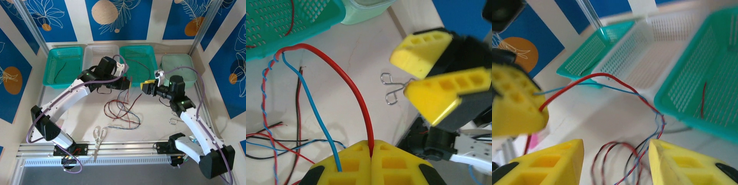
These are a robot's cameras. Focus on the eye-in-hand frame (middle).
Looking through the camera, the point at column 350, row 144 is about 383 mm away.
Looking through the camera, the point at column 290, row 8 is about 353 mm away.
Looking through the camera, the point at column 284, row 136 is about 302 mm away.
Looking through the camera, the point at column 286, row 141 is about 302 mm away.
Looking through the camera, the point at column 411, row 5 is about 573 mm away.
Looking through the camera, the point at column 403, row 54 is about 151 mm away.
